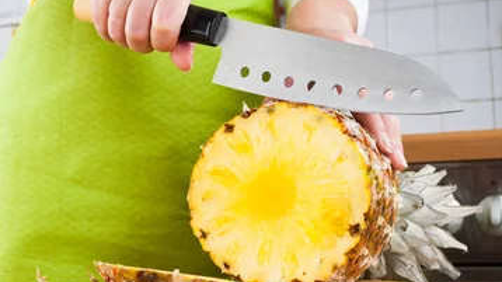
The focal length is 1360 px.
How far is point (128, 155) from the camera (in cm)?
102.2
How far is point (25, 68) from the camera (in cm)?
105.5
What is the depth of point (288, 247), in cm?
95.2
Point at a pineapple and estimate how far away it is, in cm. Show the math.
Location: (314, 204)
Edges: (191, 178), (463, 246)
Apparent span = sqrt((463 - 191)**2 + (246 - 178)**2) = 280 px
Real span ~ 19.9 cm
Distance = focal length * real span / apparent span = 1360 * 19.9 / 280 = 96.7 cm
